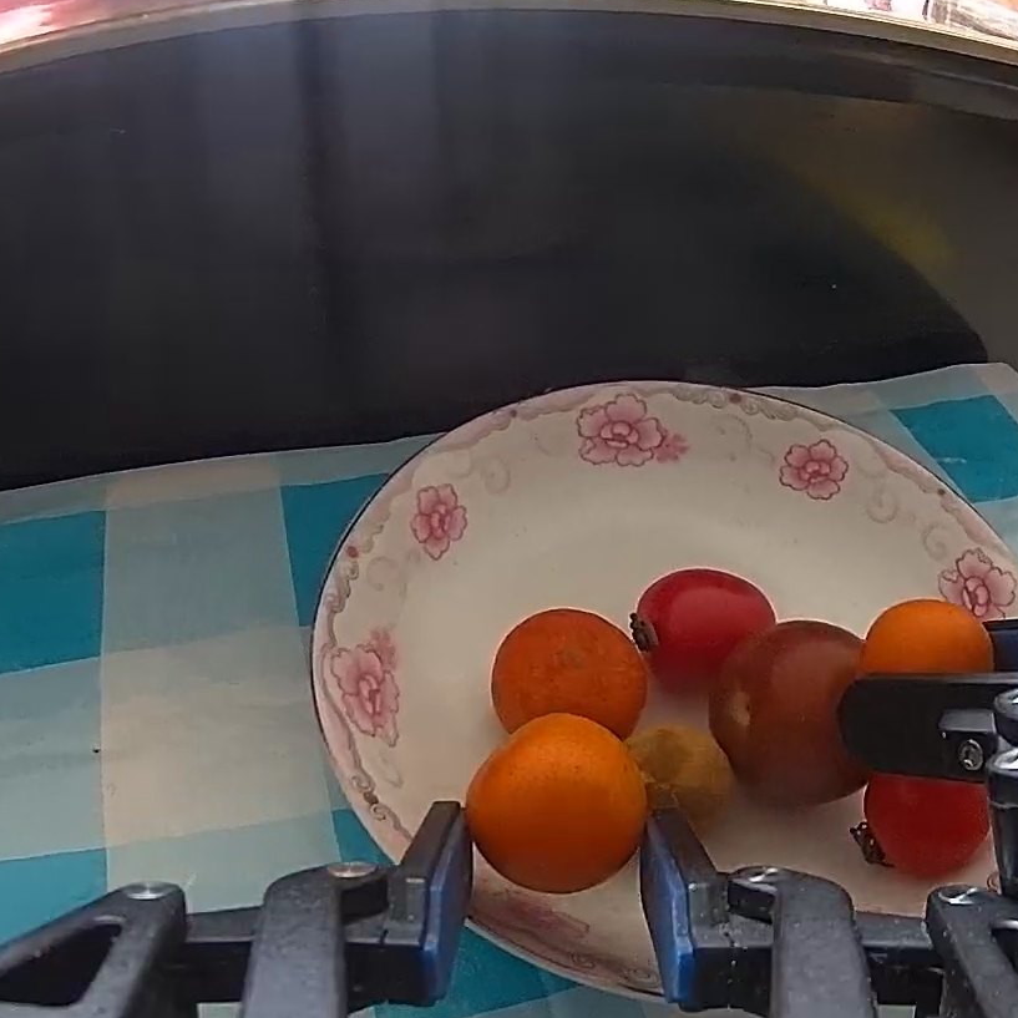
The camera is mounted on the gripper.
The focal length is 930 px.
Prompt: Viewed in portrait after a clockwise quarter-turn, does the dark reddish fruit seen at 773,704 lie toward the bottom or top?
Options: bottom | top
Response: bottom

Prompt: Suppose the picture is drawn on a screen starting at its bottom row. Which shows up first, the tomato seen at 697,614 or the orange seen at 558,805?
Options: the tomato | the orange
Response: the orange

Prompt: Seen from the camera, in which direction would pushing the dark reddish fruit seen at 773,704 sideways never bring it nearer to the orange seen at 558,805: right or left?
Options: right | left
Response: right

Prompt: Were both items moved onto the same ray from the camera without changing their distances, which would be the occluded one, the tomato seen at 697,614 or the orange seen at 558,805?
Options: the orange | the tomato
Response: the tomato

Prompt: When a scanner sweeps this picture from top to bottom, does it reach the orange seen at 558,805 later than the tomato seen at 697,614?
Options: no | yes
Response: yes

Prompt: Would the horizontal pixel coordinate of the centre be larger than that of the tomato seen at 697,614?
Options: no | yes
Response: no

